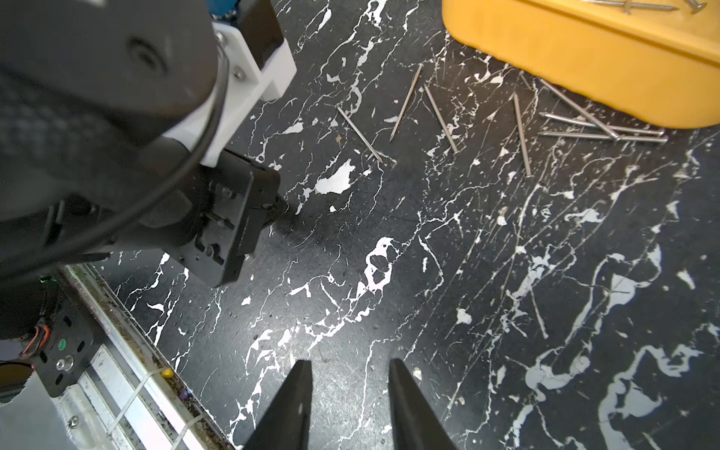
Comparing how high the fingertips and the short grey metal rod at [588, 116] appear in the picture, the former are lower.
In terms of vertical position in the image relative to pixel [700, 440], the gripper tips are further up.
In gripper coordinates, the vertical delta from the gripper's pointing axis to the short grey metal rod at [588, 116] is 7.3 cm up.
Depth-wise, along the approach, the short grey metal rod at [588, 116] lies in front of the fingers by 14.4 cm.
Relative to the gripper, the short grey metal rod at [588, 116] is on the right.
